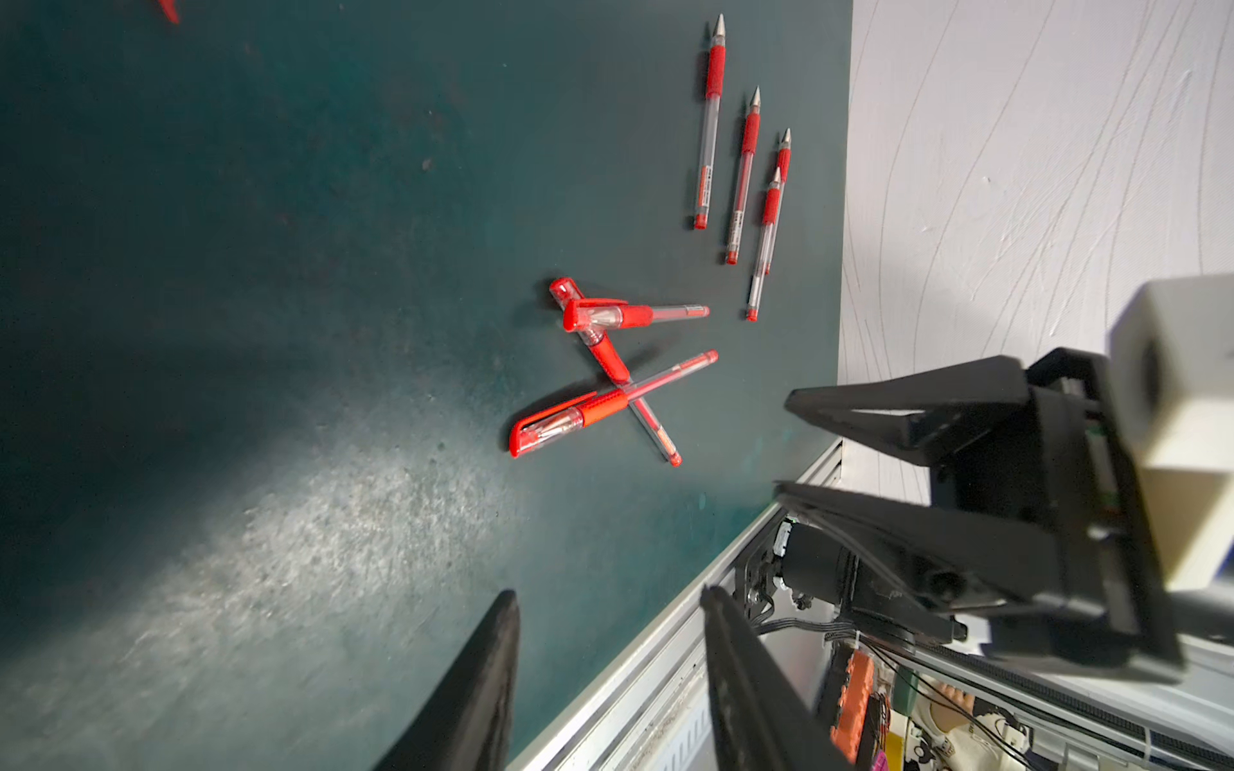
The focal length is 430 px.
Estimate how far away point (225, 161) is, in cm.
10.9
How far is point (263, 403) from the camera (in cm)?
11.9
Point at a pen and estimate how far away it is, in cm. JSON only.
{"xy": [752, 116], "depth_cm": 33.6}
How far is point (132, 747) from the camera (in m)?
0.104
